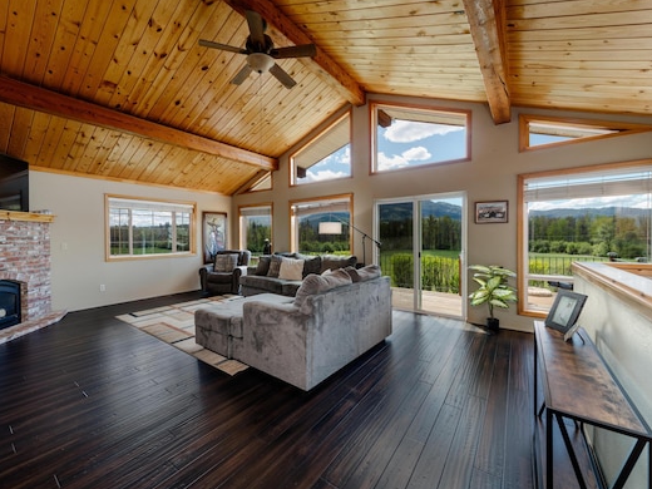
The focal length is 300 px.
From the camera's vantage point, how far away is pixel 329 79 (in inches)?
170

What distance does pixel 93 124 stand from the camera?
367 cm

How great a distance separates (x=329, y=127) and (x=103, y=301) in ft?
17.9

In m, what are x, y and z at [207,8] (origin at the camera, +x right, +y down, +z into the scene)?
(-1.31, -2.59, 3.10)

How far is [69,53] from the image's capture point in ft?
9.63

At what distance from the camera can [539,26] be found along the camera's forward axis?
8.20 feet

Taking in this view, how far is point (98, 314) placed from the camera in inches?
180

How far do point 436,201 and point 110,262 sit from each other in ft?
19.3

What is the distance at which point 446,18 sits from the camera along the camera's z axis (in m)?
2.79

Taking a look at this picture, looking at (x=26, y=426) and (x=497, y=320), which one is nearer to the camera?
(x=26, y=426)

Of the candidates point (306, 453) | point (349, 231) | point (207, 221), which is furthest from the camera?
point (207, 221)

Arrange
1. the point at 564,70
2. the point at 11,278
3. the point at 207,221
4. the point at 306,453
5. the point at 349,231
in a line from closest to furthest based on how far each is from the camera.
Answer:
the point at 306,453
the point at 564,70
the point at 11,278
the point at 349,231
the point at 207,221

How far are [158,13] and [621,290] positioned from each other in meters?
4.29

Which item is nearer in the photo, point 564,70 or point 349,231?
point 564,70

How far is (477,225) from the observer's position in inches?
179

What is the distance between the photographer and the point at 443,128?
4811 mm

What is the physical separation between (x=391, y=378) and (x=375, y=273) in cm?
106

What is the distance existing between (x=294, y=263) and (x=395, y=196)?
2.16 m

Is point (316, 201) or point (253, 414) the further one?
point (316, 201)

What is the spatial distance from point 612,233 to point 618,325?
2.87 metres

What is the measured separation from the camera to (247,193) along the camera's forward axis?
7.31 meters

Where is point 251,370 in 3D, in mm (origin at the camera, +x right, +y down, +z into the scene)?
(-722, 1192, 2771)

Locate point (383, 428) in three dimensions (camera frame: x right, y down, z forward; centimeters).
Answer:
(37, 125, 209)
